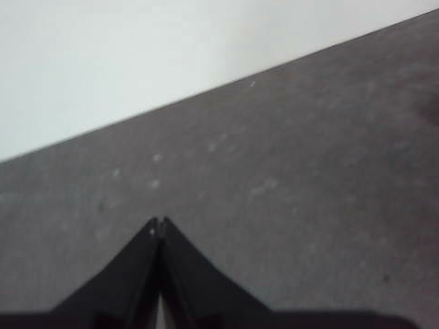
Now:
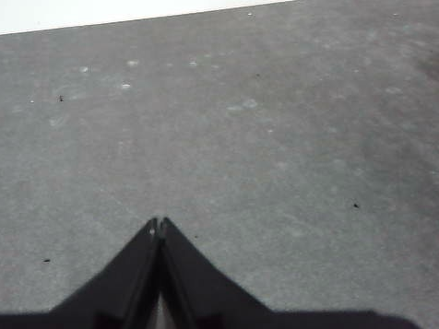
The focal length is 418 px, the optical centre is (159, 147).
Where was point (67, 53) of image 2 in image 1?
[98, 158]
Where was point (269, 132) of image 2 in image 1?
[294, 211]
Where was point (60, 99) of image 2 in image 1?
[100, 208]
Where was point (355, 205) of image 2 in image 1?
[385, 277]
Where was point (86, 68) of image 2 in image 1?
[117, 171]
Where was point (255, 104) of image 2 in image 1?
[276, 183]
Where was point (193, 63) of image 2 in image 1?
[211, 147]
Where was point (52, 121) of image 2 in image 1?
[97, 233]
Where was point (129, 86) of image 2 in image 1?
[159, 183]
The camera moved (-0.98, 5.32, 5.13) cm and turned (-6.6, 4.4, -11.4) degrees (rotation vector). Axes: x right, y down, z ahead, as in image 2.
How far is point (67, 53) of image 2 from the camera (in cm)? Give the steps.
Same point in image 1: (98, 158)
Lens distortion: small
Corrected for the turn = (98, 158) rotated by (6.6, -4.4, 11.4) degrees = (68, 94)
Shift in y = 94 - 53 = 41 px
Pixels from centre = 94 - 147 = -53 px
Depth = (focal length × move down - pixels from centre × move ahead) / shift = (418 × 5.32 - (-53) × 5.13) / 41 = (2223.76 - (-271.89)) / 41 = 2495.65 / 41 = 60.9 cm
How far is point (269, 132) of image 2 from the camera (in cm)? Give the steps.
Same point in image 1: (294, 211)
Lens distortion: small
Corrected for the turn = (294, 211) rotated by (6.6, -4.4, 11.4) degrees = (248, 183)
Shift in y = 183 - 132 = 51 px
Pixels from centre = 183 - 147 = 36 px
Depth = (focal length × move down - pixels from centre × move ahead) / shift = (418 × 5.32 - 36 × 5.13) / 51 = (2223.76 - 184.68) / 51 = 2039.08 / 51 = 40.0 cm
